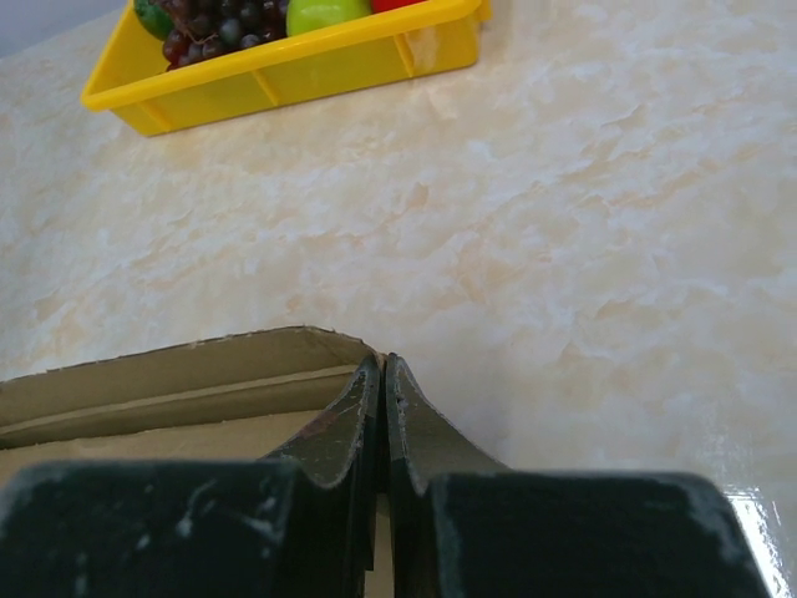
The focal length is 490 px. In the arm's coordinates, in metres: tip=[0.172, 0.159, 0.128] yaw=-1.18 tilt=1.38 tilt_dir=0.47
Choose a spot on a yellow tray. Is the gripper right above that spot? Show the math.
Yellow tray: pixel (425, 37)
Going straight down, the gripper lands at: (476, 447)
Error right in the image ≈ -0.005 m
Error up in the image ≈ 0.275 m
Image right, in the arm's axes = (cos(yaw), sin(yaw)) = (cos(-1.18), sin(-1.18)) = (0.381, -0.925)
Image up, in the arm's axes = (-sin(yaw), cos(yaw)) = (0.925, 0.381)
Move = error right * image right + error up * image up = -0.005 * (0.381, -0.925) + 0.275 * (0.925, 0.381) = (0.252, 0.109) m
Goal = tip + move = (0.172, 0.159) + (0.252, 0.109) = (0.424, 0.268) m
Length of the move = sqrt(0.252^2 + 0.109^2) = 0.275 m
Lined up (within 0.02 m)? 0.275 >= 0.02, so no
